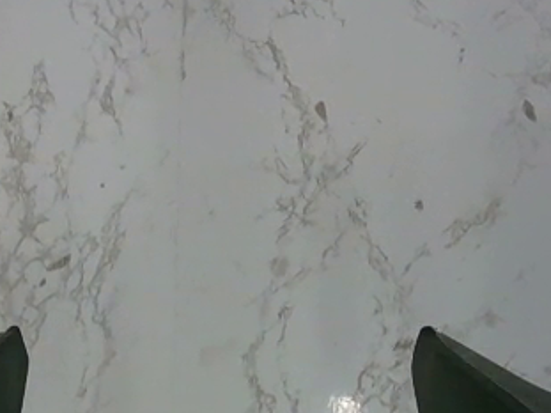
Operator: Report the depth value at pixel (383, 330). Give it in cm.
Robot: 41.2 centimeters
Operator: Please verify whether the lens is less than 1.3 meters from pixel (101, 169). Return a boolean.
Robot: true
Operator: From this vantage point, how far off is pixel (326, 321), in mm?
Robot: 429 millimeters
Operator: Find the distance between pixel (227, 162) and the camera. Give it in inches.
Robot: 19.3 inches
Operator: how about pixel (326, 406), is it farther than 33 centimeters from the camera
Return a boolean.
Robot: true
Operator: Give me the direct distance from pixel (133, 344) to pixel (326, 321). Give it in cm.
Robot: 14.9 centimeters
